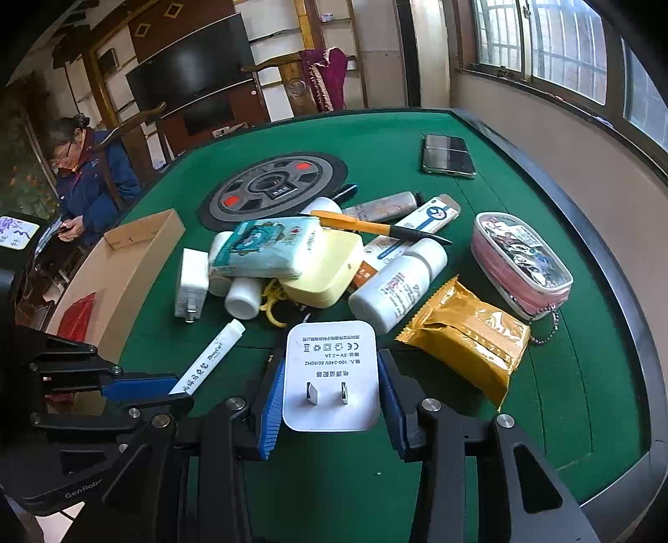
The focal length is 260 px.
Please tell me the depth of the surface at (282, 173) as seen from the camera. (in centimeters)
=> 36.8 cm
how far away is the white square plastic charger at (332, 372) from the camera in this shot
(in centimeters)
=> 10.1 cm
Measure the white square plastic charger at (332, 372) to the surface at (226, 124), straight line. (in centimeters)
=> 258.0 cm
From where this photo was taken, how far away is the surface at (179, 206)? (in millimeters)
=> 383 mm
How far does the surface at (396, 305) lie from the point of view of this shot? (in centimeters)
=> 15.5 cm
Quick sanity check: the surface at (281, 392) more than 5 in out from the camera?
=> No
